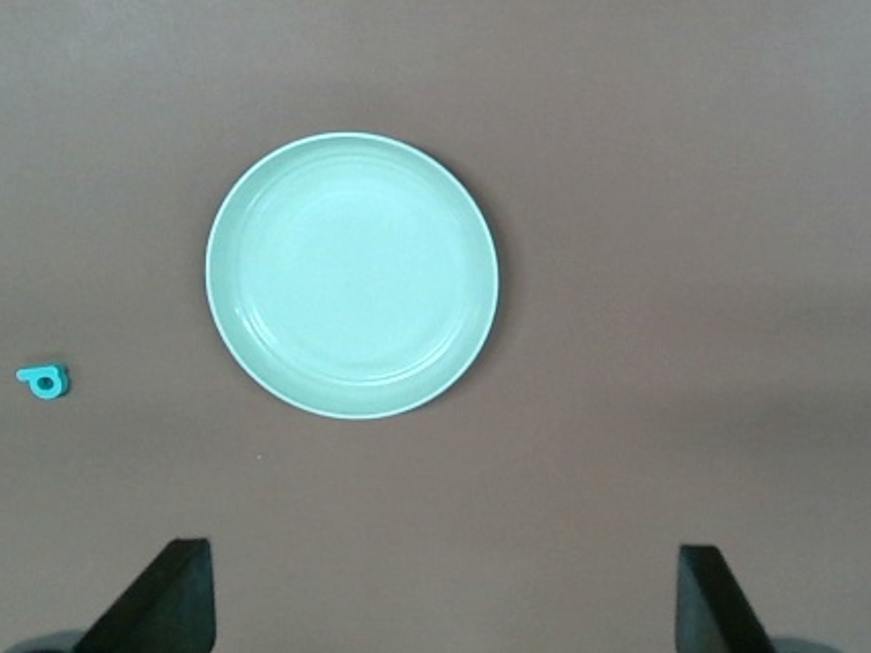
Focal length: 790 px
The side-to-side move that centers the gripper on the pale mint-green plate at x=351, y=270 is 93 mm to the left.
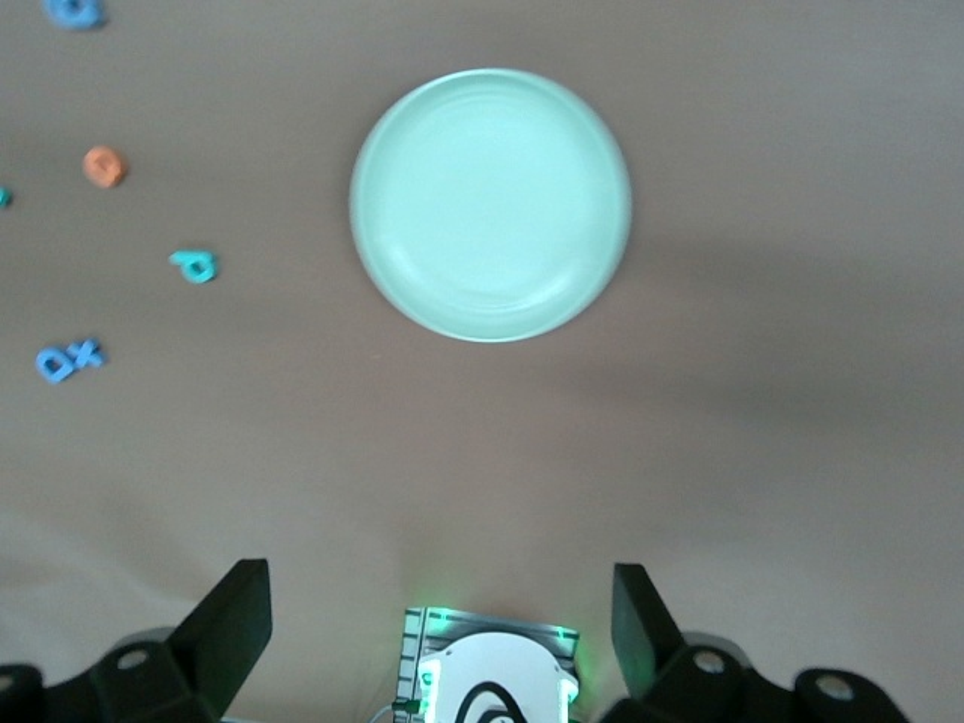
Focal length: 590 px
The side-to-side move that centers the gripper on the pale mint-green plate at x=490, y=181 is 17 mm to the right.
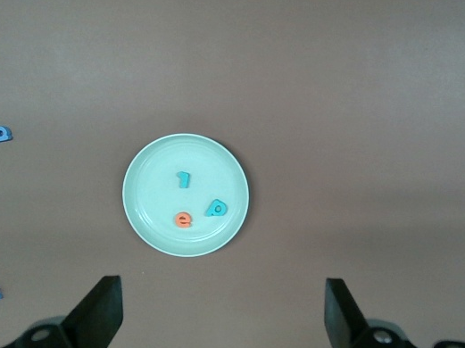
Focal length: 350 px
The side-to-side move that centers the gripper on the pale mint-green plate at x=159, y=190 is 132 mm to the left.
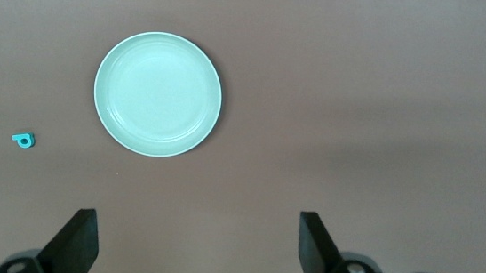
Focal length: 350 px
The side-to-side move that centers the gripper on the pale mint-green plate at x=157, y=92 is 93 mm to the left.
